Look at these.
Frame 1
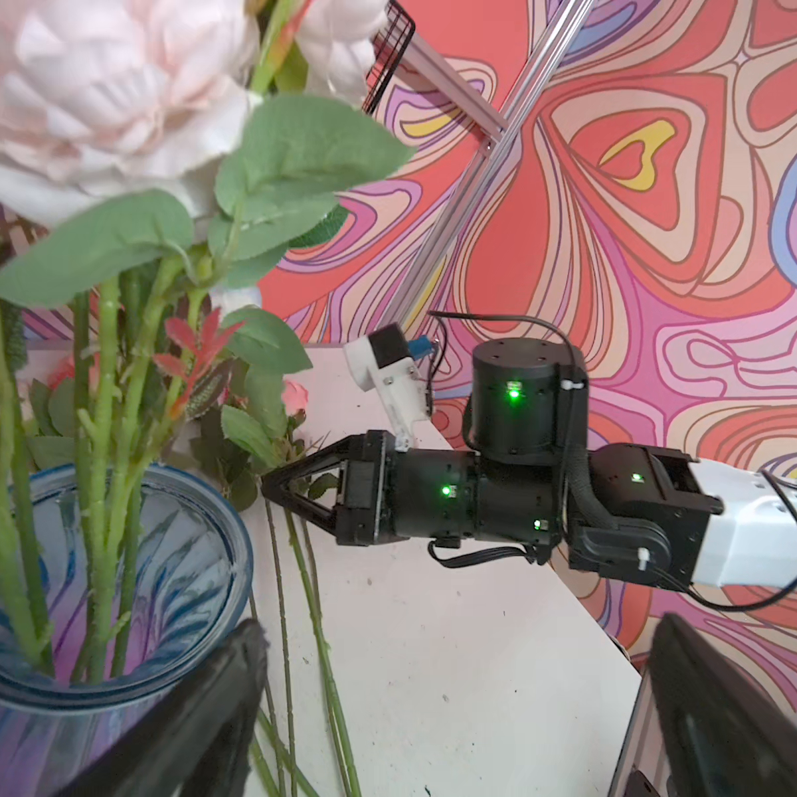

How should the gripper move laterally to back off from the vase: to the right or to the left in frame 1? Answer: Right.
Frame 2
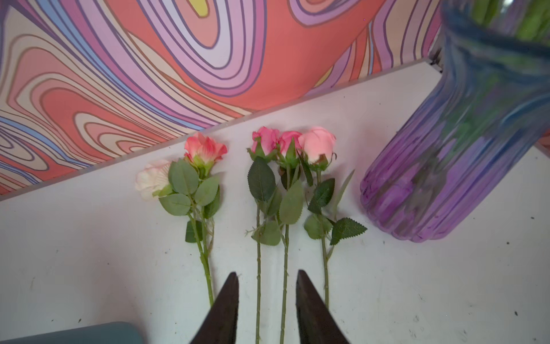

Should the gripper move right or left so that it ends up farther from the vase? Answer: Left.
